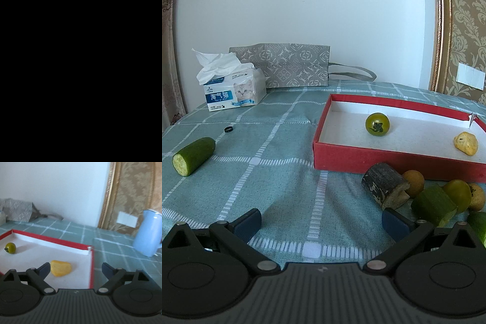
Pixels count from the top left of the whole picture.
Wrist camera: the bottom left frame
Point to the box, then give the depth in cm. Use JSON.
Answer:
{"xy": [92, 268], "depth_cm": 21.5}

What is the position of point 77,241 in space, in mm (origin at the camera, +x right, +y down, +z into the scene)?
(-14, -8, 392)

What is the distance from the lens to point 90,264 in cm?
24.9

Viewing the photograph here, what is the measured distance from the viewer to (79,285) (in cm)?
19.9

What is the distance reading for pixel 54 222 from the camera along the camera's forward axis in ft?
1.783

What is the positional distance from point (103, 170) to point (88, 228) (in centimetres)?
50.3

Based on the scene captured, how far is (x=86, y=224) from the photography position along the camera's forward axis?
0.773 meters

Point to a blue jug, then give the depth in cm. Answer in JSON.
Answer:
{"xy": [152, 234], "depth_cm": 37.0}

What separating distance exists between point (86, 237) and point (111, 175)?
1.587ft

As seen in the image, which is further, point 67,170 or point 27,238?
point 67,170

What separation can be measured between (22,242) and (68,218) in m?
0.517

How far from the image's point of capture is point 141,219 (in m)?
0.629

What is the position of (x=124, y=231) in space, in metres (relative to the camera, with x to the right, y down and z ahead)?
(0.351, -0.086, 0.686)

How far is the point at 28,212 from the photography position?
443mm

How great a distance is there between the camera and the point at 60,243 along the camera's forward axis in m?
0.308

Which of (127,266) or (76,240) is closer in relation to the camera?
(127,266)

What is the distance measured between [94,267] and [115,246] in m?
0.200

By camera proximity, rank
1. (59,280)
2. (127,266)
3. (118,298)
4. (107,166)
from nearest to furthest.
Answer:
1. (118,298)
2. (59,280)
3. (127,266)
4. (107,166)

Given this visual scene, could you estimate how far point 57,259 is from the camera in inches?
10.37
